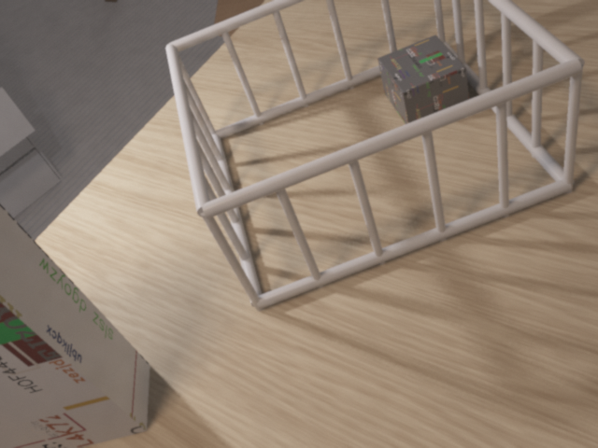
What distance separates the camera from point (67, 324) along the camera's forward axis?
1.170ft

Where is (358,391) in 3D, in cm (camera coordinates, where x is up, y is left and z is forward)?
(-11.2, -3.9, 39.7)

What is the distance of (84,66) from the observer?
254.7 cm

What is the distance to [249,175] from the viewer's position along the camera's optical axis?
573 mm

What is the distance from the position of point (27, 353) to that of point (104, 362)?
0.062m

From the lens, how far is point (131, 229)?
1.864 ft

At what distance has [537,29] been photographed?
1.329 feet

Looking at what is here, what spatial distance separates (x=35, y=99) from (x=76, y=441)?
7.775 ft

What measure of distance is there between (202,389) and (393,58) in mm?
343

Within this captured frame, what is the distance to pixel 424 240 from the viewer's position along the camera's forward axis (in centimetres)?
45.2

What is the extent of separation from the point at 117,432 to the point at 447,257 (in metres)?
0.271

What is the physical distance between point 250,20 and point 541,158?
278 mm

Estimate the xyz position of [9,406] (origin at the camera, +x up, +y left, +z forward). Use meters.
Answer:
(-0.116, 0.184, 0.373)

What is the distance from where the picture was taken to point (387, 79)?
1.840 ft

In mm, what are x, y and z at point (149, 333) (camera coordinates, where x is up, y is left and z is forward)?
(-89, 121, 477)

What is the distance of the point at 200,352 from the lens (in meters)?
0.452

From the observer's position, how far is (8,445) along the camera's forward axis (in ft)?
1.342

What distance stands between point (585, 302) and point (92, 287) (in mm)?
397
